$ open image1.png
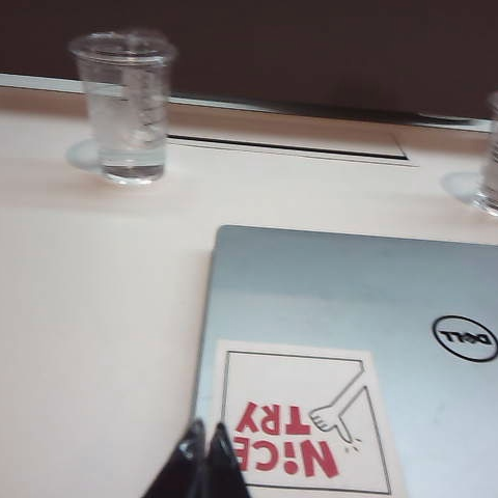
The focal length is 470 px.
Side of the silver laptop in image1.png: right.
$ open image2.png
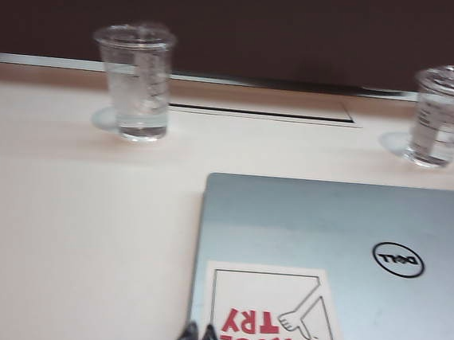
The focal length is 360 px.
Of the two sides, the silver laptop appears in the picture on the right.
